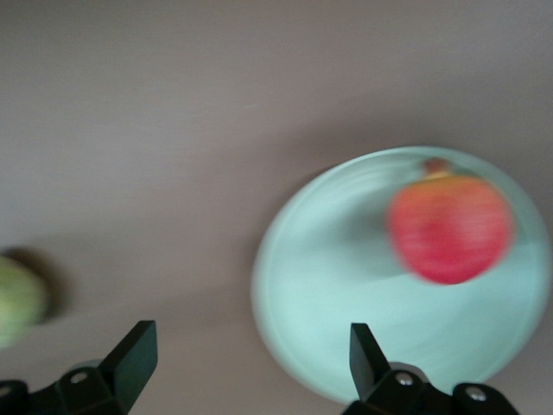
Query: If you ran np.fliplr on the photo, which side would the red-orange fruit @ column 448, row 228 appear on, left or right?
1) left
2) right
Result: 1
Query: Were the red-orange fruit @ column 448, row 228 moved across to the gripper's other side, would it appear left of the gripper in the image?
1) no
2) yes
Result: 2
